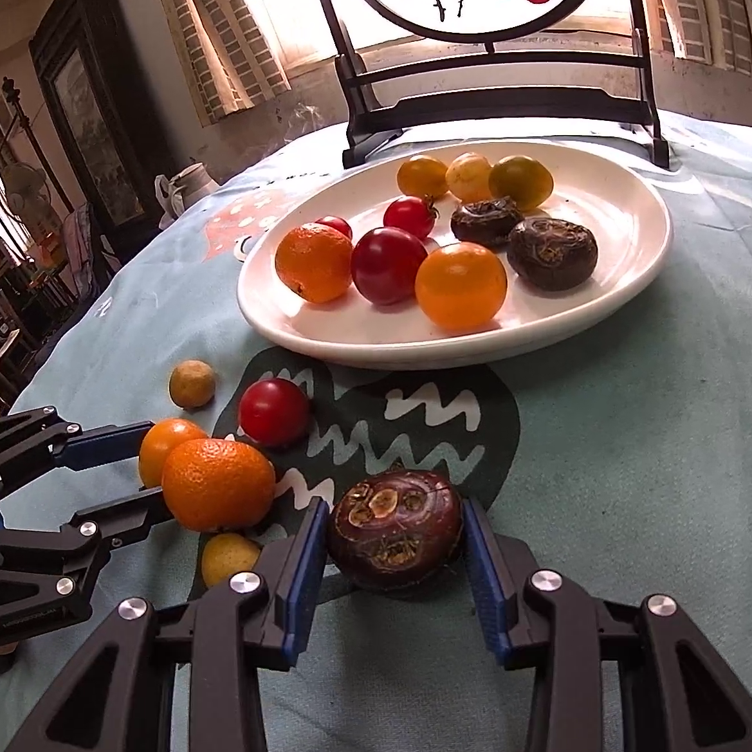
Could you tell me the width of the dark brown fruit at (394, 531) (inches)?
1.5 in
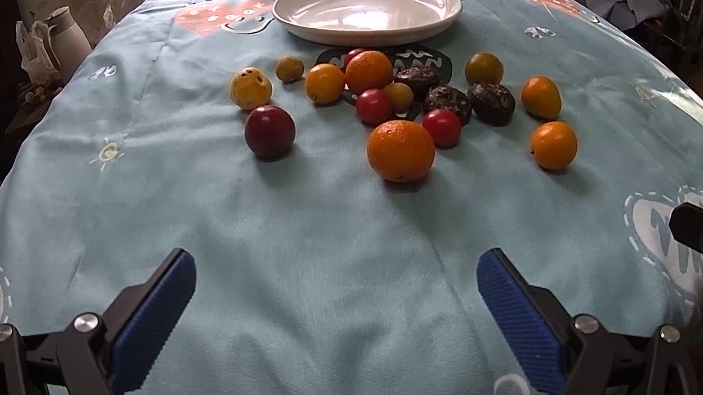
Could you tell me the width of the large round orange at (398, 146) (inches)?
1.8 in
